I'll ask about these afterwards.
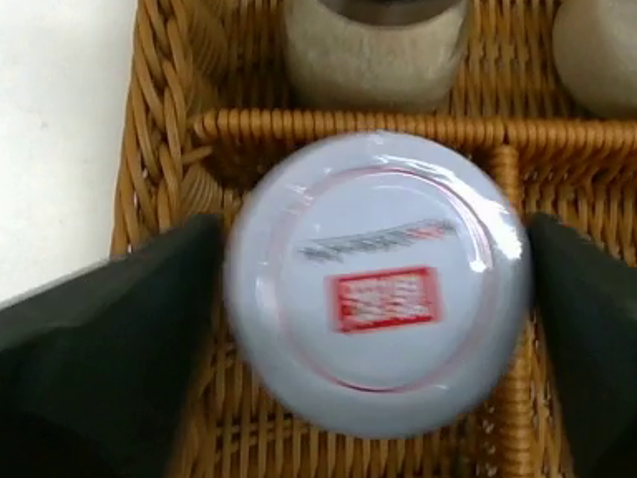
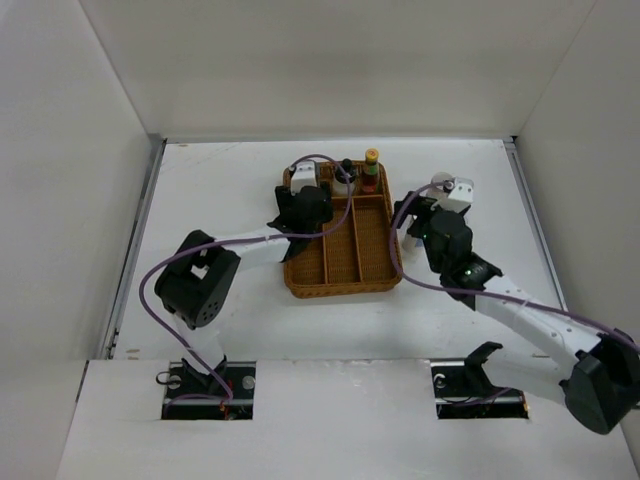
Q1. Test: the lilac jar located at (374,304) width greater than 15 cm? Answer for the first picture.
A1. No.

